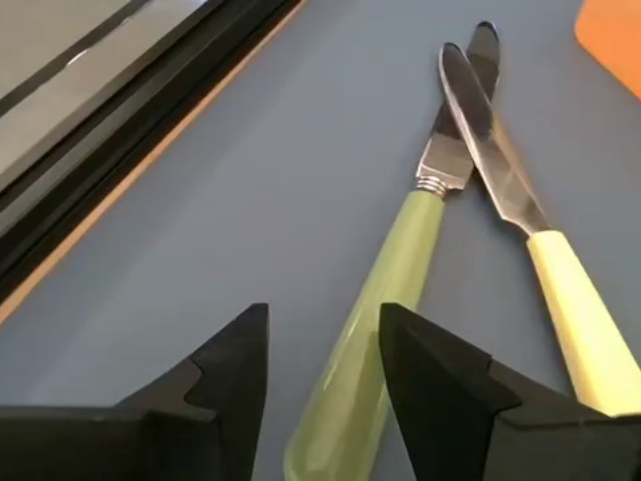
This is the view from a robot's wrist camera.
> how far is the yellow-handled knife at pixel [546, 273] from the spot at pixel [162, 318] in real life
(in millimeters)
Roughly 116 millimeters.
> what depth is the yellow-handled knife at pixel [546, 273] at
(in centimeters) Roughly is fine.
Roughly 13 centimeters.
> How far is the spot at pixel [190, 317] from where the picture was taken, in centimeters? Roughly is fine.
It's 13 centimeters away.
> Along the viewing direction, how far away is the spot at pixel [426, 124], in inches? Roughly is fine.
It's roughly 7 inches from the lens.
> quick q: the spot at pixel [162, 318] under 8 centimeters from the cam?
Nope
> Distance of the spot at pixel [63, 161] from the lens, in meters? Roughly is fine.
Approximately 0.13 meters.
